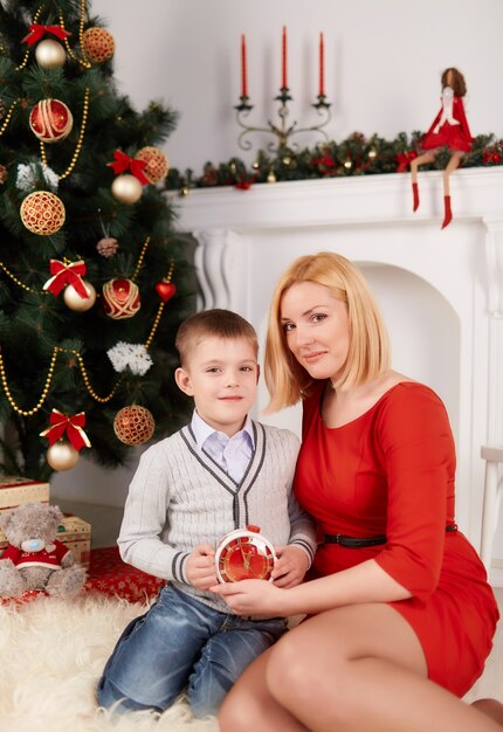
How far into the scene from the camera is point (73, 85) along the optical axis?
249 cm

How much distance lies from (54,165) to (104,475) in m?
1.52

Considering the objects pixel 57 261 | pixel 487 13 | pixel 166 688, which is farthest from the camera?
pixel 487 13

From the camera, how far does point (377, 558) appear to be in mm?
1348

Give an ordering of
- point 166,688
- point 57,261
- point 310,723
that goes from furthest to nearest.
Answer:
point 57,261 > point 166,688 > point 310,723

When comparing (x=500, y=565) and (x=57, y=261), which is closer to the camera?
(x=57, y=261)

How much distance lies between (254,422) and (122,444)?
1.14 metres

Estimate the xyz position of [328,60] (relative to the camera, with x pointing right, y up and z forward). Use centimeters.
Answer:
(29, 116, 305)

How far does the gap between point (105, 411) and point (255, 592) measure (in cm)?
132

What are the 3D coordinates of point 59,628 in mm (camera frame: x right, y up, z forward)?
(-444, -606, 1856)

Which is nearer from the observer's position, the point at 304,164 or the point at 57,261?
the point at 57,261

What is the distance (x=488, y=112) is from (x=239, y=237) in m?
1.02

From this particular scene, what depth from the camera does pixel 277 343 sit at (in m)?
1.65

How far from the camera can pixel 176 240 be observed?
282cm

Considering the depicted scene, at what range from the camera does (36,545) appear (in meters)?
2.17

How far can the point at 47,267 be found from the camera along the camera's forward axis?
2459 mm

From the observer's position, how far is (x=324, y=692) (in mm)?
1205

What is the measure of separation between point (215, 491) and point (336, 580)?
1.05 feet

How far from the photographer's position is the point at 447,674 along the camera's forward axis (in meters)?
1.34

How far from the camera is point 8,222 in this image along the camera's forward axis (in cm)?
241

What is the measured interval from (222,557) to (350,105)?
2.12 meters

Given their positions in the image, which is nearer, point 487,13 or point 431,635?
point 431,635

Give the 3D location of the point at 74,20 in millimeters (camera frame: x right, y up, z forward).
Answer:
(-582, 1135, 2643)
